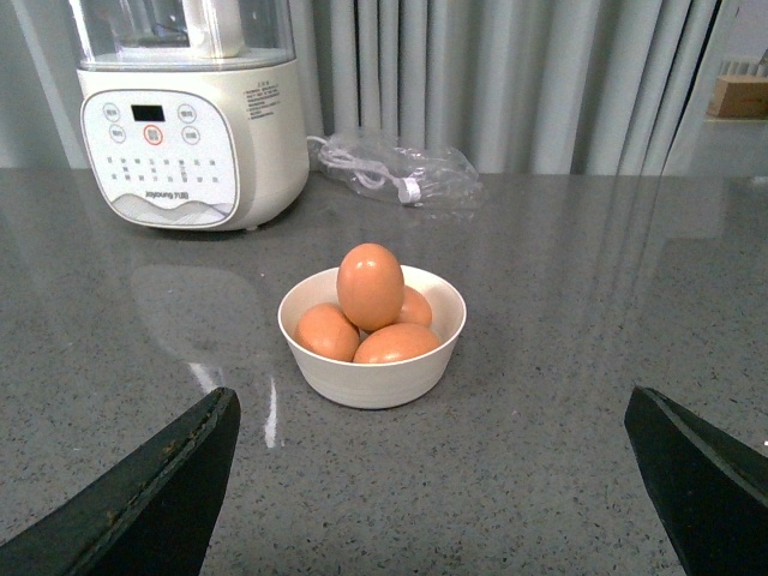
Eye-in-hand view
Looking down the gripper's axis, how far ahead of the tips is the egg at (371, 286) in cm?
17.2 centimetres
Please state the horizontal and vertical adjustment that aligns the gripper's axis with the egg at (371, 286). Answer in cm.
left 1.7 centimetres, down 6.8 centimetres
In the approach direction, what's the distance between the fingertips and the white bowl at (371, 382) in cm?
13.1 centimetres
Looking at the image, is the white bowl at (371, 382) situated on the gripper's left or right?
left
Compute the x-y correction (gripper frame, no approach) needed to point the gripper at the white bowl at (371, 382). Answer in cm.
left 1.6 centimetres, down 10.6 centimetres
